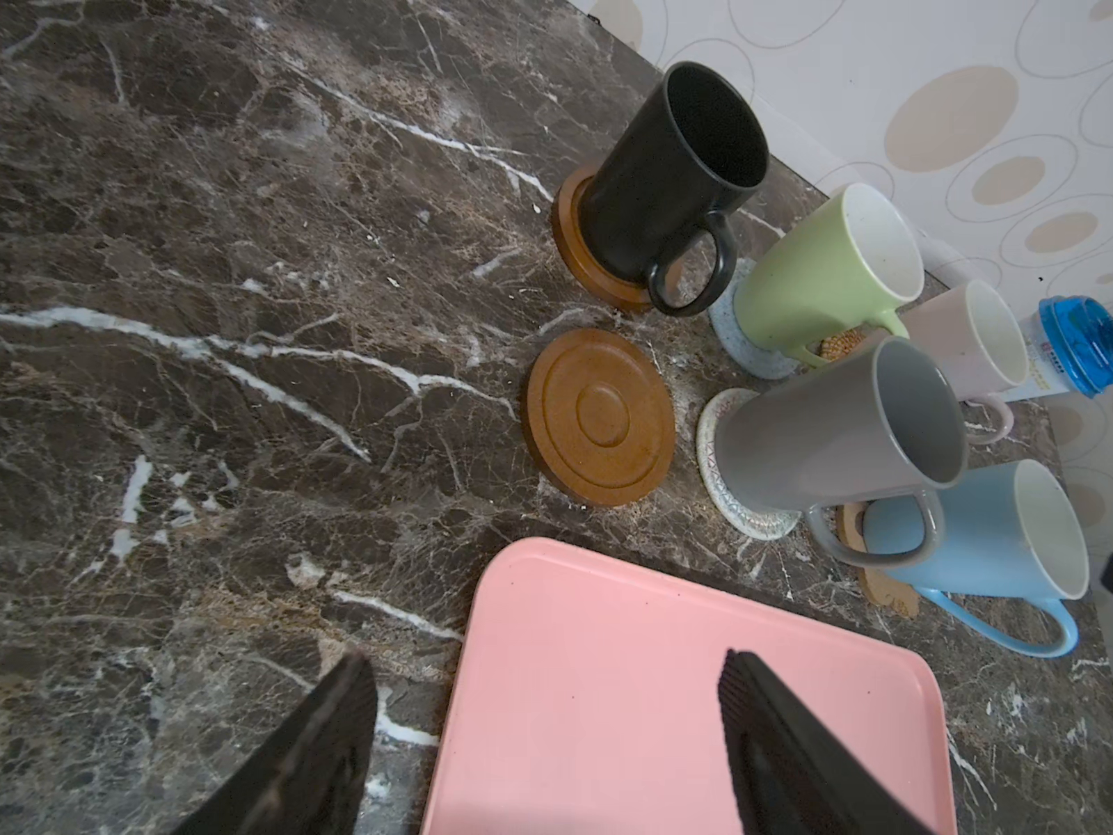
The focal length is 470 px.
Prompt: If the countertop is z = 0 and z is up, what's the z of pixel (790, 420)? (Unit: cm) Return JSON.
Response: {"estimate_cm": 7.0}

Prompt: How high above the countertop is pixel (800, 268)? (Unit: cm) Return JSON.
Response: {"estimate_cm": 7.4}

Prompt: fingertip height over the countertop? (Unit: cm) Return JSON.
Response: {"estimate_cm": 15.2}

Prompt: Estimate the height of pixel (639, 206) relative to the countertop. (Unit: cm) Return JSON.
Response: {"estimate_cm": 6.2}

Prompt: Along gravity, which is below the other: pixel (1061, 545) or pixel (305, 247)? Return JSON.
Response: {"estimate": "pixel (305, 247)"}

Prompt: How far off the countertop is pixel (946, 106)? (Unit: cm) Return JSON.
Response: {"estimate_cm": 10.0}

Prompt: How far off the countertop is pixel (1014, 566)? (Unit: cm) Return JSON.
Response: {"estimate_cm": 9.9}

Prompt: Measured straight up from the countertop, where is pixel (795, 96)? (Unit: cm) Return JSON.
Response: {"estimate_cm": 2.9}

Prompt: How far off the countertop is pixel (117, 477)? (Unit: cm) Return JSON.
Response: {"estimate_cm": 0.0}

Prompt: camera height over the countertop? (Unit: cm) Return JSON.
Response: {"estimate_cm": 24.8}

